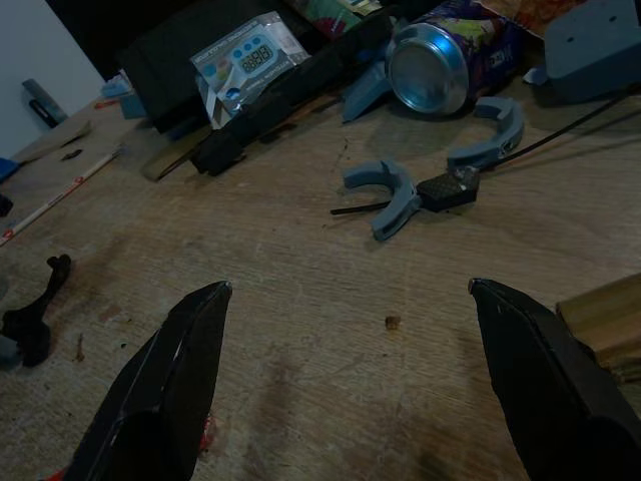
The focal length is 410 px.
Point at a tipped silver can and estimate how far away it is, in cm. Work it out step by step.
Position in the image: (434, 63)
Endpoints: (427, 23), (427, 113)
Apparent span = 113 - 23 = 90 px
Actual span ≈ 5.2 cm
Distance = focal length · actual span / apparent span = 410 · 5.2 / 90 = 23.7 cm
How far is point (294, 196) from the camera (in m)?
0.262
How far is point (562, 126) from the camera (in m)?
0.218
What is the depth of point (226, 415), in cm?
15.7
